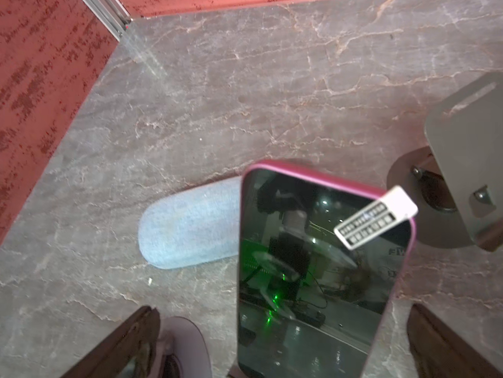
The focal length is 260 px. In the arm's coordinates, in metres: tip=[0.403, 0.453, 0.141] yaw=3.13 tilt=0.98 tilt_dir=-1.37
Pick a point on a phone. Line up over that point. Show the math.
Phone: pixel (315, 281)
Going straight down, the gripper lands at: (299, 320)
Offset right in the image ≈ 0.012 m
Offset up in the image ≈ 0.015 m
Image right, in the arm's axes = (cos(yaw), sin(yaw)) = (cos(3.13), sin(3.13)) = (-1.000, 0.012)
Image up, in the arm's axes = (-sin(yaw), cos(yaw)) = (-0.012, -1.000)
Move = offset right · image right + offset up · image up = 0.012 · (-1.000, 0.012) + 0.015 · (-0.012, -1.000) = (-0.012, -0.015) m
Target = tip + move = (0.403, 0.453) + (-0.012, -0.015) = (0.391, 0.438) m
Distance to move = √((-0.012)² + (-0.015)²) = 0.019 m
Lined up before moving (within 0.02 m)? 0.019 < 0.02, so yes
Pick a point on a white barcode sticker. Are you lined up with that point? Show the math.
White barcode sticker: pixel (376, 217)
Going straight down, the gripper lands at: (299, 320)
Offset right in the image ≈ 0.041 m
Offset up in the image ≈ 0.031 m
Image right, in the arm's axes = (cos(yaw), sin(yaw)) = (cos(3.13), sin(3.13)) = (-1.000, 0.012)
Image up, in the arm's axes = (-sin(yaw), cos(yaw)) = (-0.012, -1.000)
Move = offset right · image right + offset up · image up = 0.041 · (-1.000, 0.012) + 0.031 · (-0.012, -1.000) = (-0.041, -0.031) m
Target = tip + move = (0.403, 0.453) + (-0.041, -0.031) = (0.362, 0.422) m
Distance to move = √((-0.041)² + (-0.031)²) = 0.051 m
Lined up (within 0.02 m)? 0.051 ≥ 0.02, so no
